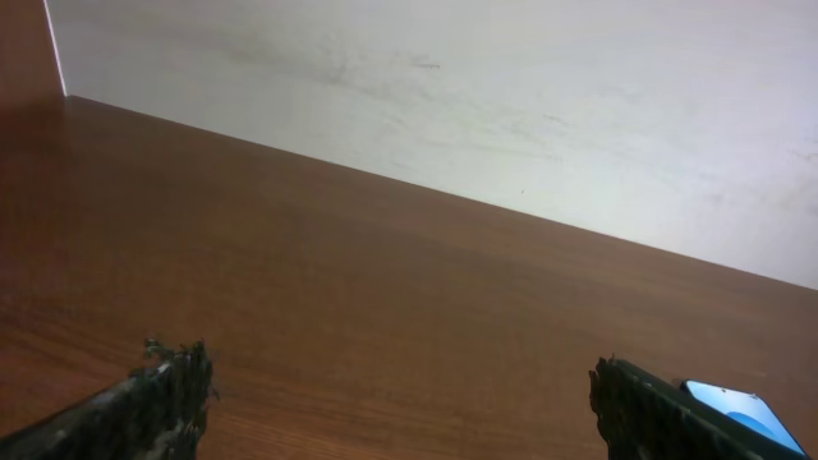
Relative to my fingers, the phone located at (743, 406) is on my right.
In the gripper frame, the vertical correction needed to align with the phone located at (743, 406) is 22.6 cm down.
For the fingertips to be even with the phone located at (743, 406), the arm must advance 18.6 cm.
